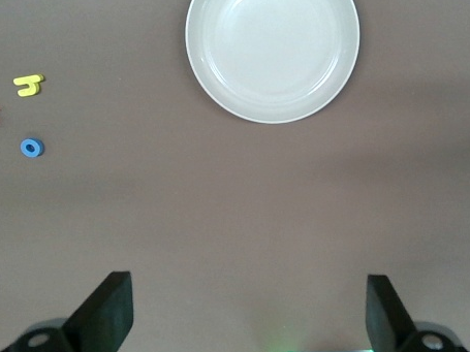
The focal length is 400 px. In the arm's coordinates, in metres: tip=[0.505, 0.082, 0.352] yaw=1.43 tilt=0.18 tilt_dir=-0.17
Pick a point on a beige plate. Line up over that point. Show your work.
Beige plate: pixel (272, 32)
Spot straight below the gripper: (268, 103)
Error right in the picture ≈ 0.005 m
Error up in the picture ≈ 0.085 m
Picture right, in the arm's axes = (cos(yaw), sin(yaw)) = (cos(1.43), sin(1.43)) = (0.140, 0.990)
Picture up, in the arm's axes = (-sin(yaw), cos(yaw)) = (-0.990, 0.140)
Move = error right × picture right + error up × picture up = 0.005 × (0.140, 0.990) + 0.085 × (-0.990, 0.140) = (-0.083, 0.017) m
Target = tip + move = (0.505, 0.082) + (-0.083, 0.017) = (0.422, 0.099) m
Length of the move = √((-0.083)² + 0.017²) = 0.085 m
Lined up to begin with (within 0.02 m)? 0.085 ≥ 0.02, so no
